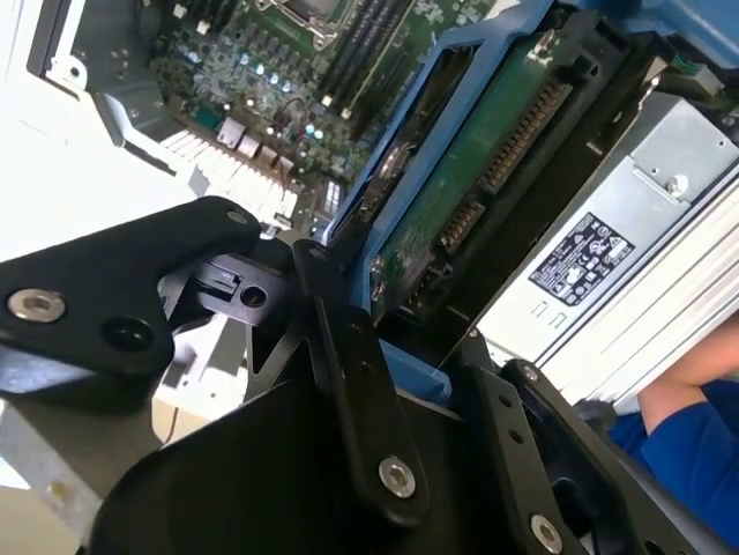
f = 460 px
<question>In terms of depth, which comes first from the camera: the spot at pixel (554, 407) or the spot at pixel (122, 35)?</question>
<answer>spot at pixel (554, 407)</answer>
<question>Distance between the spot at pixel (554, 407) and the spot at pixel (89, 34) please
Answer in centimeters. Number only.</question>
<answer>33.0</answer>
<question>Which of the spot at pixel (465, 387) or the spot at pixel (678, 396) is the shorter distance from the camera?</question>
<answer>spot at pixel (465, 387)</answer>
